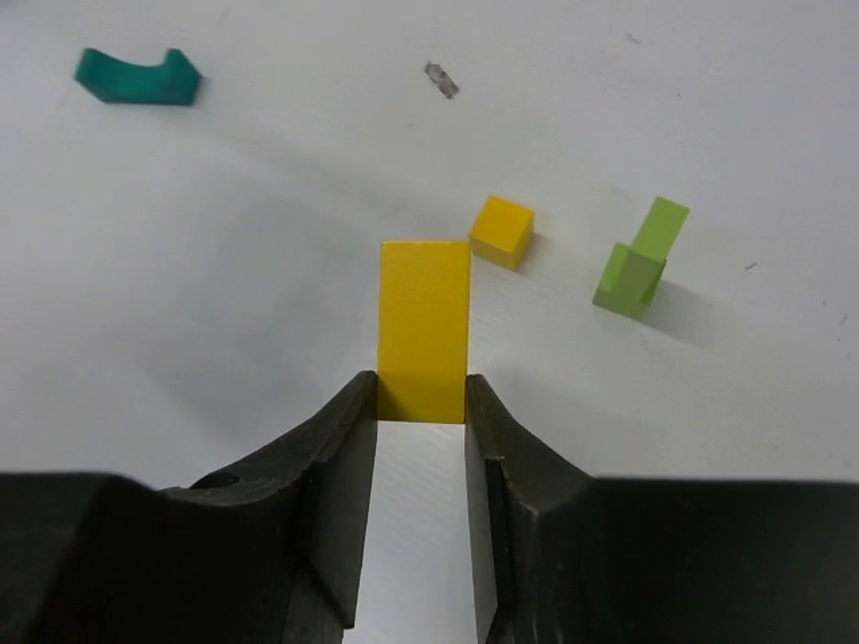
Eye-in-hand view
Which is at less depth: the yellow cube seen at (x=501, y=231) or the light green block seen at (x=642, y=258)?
The light green block.
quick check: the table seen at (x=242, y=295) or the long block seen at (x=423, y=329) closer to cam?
The long block.
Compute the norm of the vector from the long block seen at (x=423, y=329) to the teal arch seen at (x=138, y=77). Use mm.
325 mm.
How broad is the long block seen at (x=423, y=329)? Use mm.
24 mm.
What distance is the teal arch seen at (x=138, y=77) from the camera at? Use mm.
345 mm.
